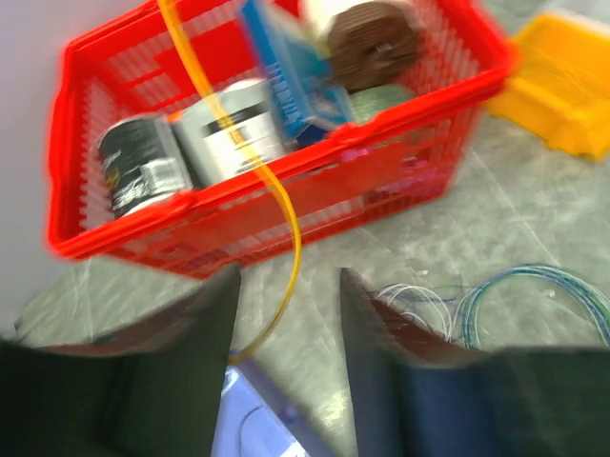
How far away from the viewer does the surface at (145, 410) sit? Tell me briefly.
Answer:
Around 2.5 inches.
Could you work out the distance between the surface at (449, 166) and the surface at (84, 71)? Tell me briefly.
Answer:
roughly 18.9 inches
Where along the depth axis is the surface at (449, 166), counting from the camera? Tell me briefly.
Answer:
Roughly 16.9 inches.
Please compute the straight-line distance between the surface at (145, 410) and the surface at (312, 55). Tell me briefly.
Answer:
Approximately 18.0 inches.
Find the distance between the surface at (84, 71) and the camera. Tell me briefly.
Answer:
19.1 inches or so.
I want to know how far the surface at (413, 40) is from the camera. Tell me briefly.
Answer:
16.4 inches or so.
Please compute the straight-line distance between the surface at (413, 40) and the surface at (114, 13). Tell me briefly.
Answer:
15.3 inches
